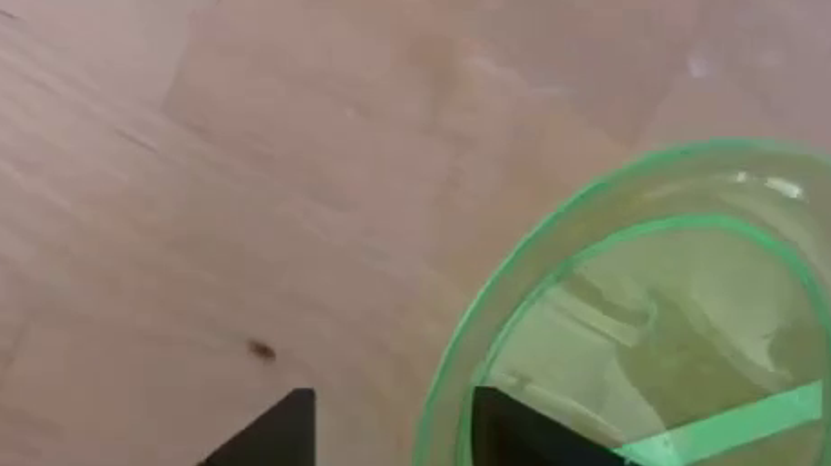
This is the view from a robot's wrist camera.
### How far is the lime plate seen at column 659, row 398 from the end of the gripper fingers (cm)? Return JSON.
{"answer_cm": 10.3}

